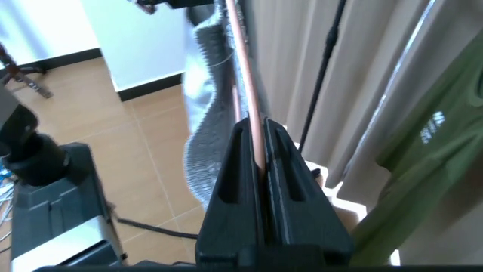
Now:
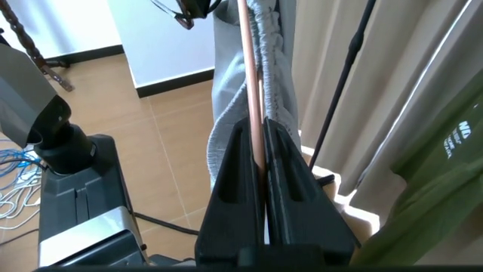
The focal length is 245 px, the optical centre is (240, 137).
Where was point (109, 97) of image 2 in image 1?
[89, 102]
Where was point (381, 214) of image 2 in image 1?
[367, 205]
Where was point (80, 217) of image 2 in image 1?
[55, 230]
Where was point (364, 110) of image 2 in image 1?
[345, 103]
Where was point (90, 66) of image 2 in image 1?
[69, 70]
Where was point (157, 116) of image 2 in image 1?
[140, 119]
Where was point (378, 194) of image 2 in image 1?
[363, 185]
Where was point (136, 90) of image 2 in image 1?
[118, 93]
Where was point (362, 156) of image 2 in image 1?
[346, 148]
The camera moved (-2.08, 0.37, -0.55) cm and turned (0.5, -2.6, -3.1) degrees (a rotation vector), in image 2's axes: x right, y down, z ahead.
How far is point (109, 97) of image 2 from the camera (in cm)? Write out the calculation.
Match in image 1: (89, 102)
Lens distortion: small
Without the rotation = (89, 102) rotated by (-0.5, 2.6, 3.1) degrees = (106, 97)
Disparity in x = 106 − 109 = -3 px, too small to triangulate
Estimated depth ≈ 188.5 cm
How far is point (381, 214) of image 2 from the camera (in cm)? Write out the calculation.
Match in image 1: (367, 205)
Lens distortion: small
Without the rotation = (367, 205) rotated by (-0.5, 2.6, 3.1) degrees = (378, 216)
Disparity in x = 378 − 381 = -3 px, too small to triangulate
Estimated depth ≈ 108.1 cm
